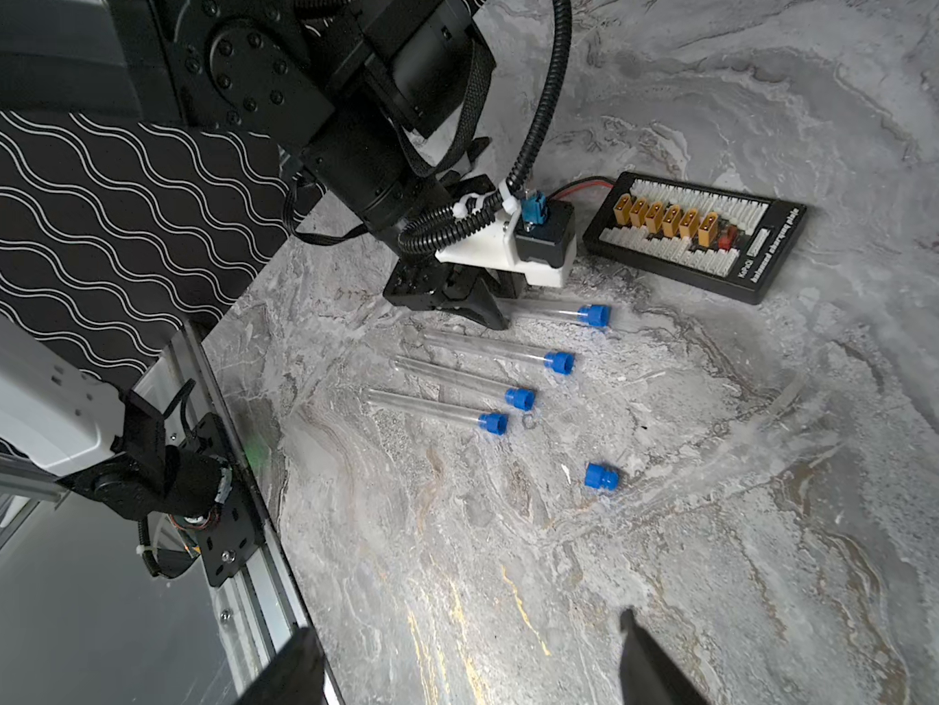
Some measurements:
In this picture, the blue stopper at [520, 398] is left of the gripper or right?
right

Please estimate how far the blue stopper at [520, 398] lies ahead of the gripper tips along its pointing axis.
~267 millimetres

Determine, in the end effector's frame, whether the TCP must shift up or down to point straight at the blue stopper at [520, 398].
down

